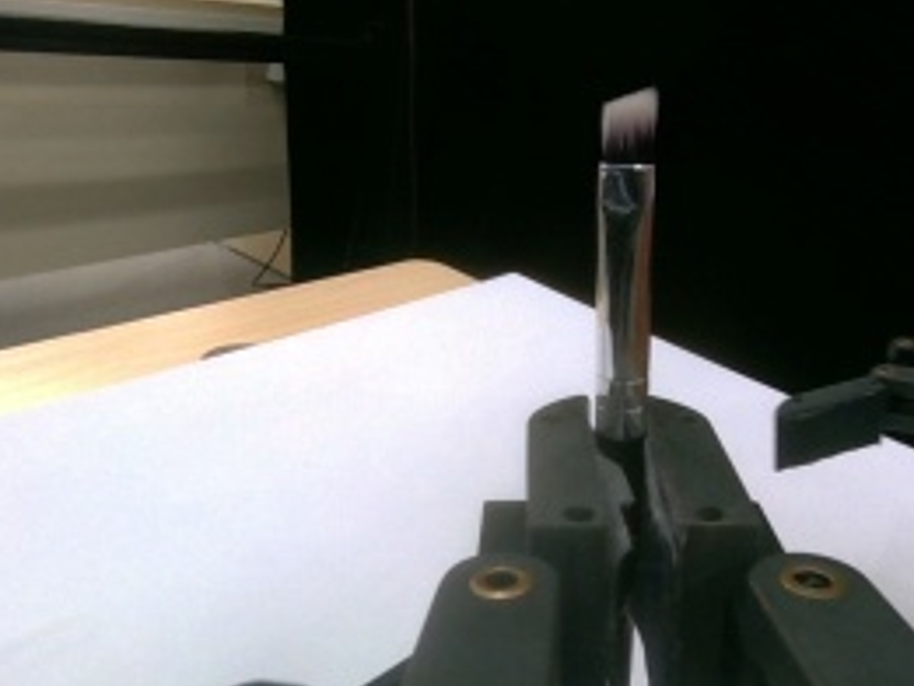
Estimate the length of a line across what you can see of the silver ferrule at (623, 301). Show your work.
Real size ≈ 3.3 cm
Endpoints: (620, 439), (627, 166)
Size in the image = √((627 - 620)² + (439 - 166)²) = 273 px
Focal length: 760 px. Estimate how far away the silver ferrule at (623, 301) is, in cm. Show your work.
Distance from the camera = focal length × real size / size in the image = 760 × 3.3 / 273 = 9.2 cm
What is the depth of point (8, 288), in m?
1.737
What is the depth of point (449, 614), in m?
0.066
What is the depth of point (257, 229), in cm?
176.7
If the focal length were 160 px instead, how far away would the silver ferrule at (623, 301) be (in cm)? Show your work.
Distance from the camera = focal length × real size / size in the image = 160 × 3.3 / 273 = 1.9 cm
